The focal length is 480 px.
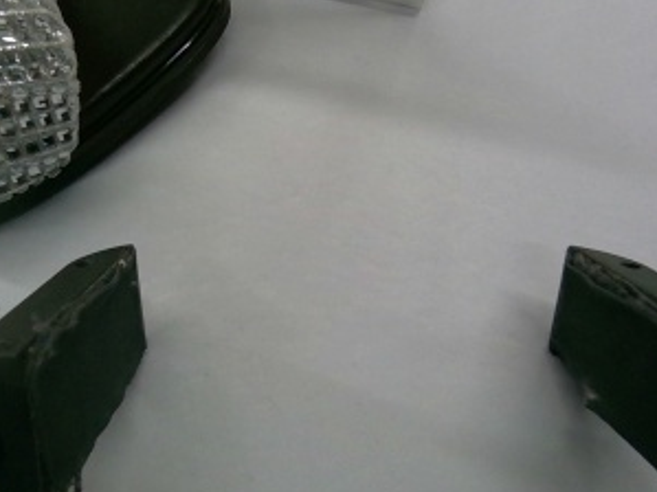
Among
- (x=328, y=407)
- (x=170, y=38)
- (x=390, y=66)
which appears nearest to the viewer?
(x=328, y=407)

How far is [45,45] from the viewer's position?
8.4 centimetres

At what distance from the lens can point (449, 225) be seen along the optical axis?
119 mm

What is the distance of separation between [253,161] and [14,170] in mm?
55

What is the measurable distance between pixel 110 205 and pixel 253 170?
1.45 inches

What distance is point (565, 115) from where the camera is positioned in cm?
13.8

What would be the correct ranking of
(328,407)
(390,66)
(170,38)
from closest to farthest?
1. (328,407)
2. (170,38)
3. (390,66)

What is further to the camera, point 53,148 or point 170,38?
point 170,38

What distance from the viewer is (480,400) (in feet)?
0.329

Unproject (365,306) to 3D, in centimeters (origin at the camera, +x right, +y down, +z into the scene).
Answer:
(0.8, 1.4, 10.8)

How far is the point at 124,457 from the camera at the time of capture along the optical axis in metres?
0.090

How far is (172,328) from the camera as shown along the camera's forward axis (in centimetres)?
10.3

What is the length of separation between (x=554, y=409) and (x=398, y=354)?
33 mm

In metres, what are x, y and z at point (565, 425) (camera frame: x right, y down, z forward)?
(0.048, 0.036, 0.099)

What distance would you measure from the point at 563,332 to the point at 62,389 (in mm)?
83

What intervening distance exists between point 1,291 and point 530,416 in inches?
4.58

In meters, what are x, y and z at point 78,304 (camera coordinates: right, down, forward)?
(-0.036, 0.008, 0.067)

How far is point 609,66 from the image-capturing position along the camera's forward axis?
0.485ft

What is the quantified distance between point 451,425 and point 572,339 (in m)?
0.029

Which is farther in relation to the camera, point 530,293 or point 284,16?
point 284,16

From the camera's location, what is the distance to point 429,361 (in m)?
0.103

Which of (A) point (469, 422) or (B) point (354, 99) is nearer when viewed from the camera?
(A) point (469, 422)

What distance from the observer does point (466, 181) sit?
0.125 m
